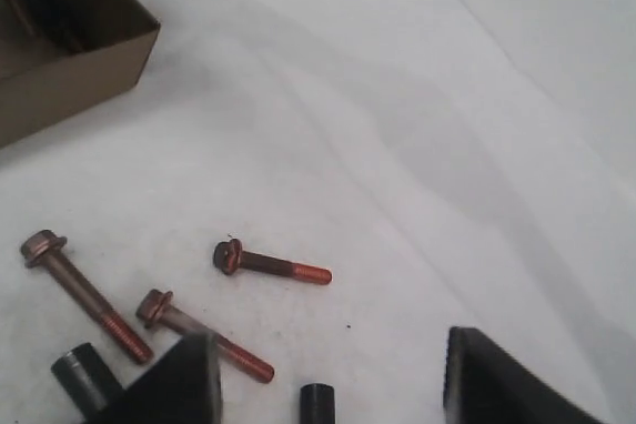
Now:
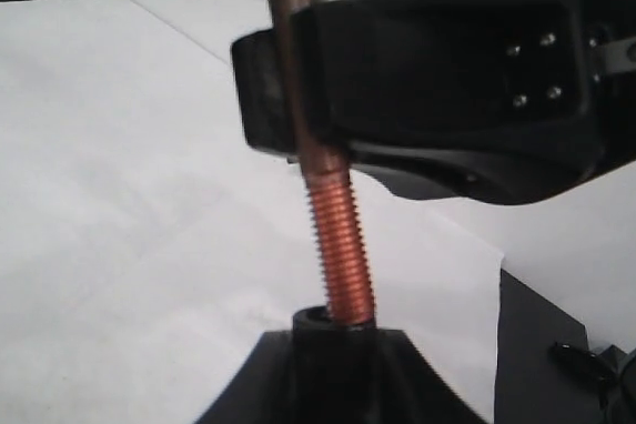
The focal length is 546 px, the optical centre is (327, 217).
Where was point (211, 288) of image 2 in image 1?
[400, 207]
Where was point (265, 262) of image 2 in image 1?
[448, 192]
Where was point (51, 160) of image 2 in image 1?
[276, 52]
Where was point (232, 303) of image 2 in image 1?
[417, 226]
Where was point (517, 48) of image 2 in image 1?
moved
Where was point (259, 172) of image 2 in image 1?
[448, 97]
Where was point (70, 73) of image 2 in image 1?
out of view
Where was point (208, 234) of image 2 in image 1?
[400, 153]
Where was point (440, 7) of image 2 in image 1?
moved
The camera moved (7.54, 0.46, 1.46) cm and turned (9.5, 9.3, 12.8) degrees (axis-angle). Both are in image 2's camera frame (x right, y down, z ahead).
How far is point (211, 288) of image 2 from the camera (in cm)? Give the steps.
In image 1: (400, 207)
Lens distortion: small
Corrected for the turn = (400, 207) rotated by (-9.5, -9.3, -12.8) degrees = (318, 291)
Shift in x = 318 - 211 = 107 px
Pixels from centre = 318 - 327 = -9 px
Depth = (focal length * move right - pixels from centre * move ahead) / shift = (546 * 7.54 - (-9) * 1.46) / 107 = (4116.84 - (-13.14)) / 107 = 4129.98 / 107 = 38.6 cm
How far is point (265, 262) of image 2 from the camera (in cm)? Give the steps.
In image 1: (448, 192)
Lens distortion: small
Corrected for the turn = (448, 192) rotated by (-9.5, -9.3, -12.8) degrees = (360, 266)
Shift in x = 360 - 265 = 95 px
Pixels from centre = 360 - 327 = 33 px
Depth = (focal length * move right - pixels from centre * move ahead) / shift = (546 * 7.54 - 33 * 1.46) / 95 = (4116.84 - 48.18) / 95 = 4068.66 / 95 = 42.8 cm
